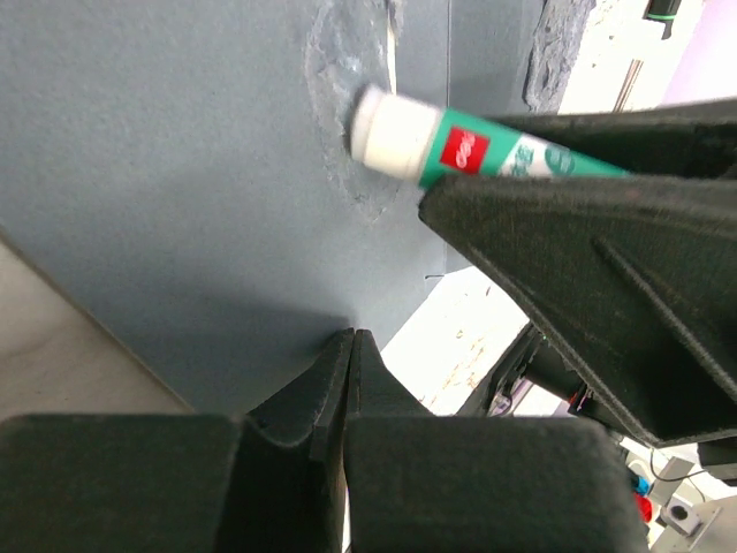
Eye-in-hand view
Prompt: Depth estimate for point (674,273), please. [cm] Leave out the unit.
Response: 8.8

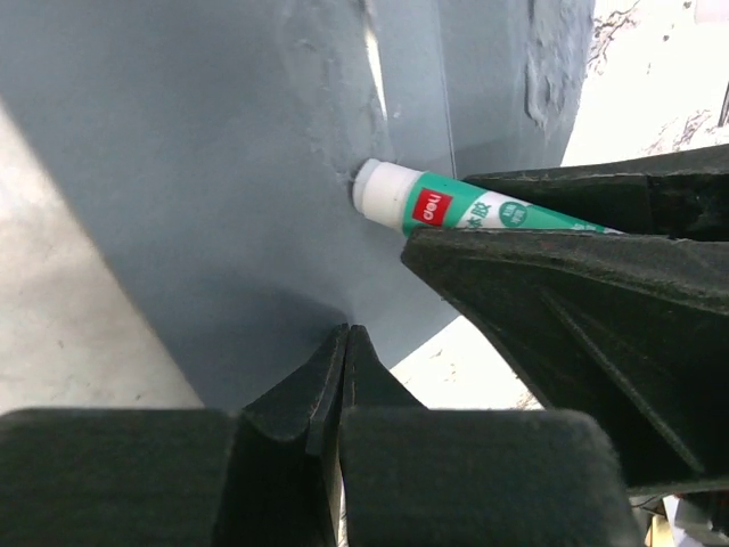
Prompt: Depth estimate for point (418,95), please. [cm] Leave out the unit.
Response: 13.3

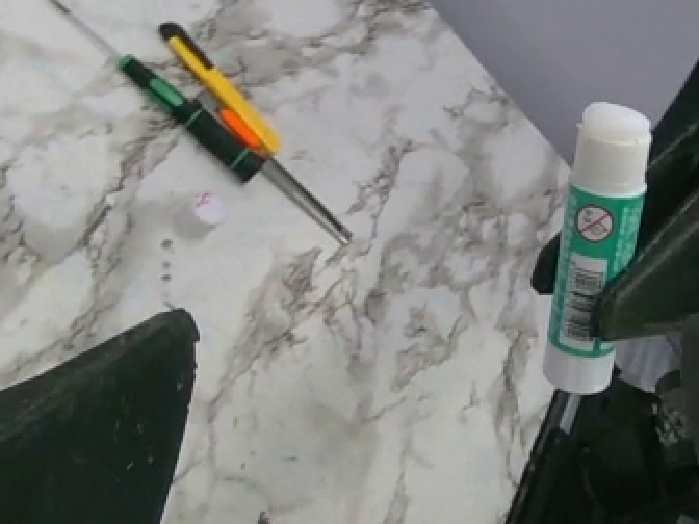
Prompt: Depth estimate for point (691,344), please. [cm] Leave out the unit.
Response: 13.6

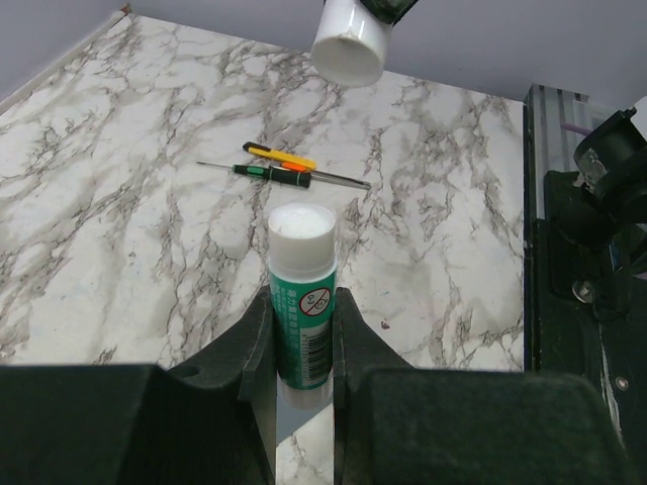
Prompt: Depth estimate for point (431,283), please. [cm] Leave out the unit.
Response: 43.0

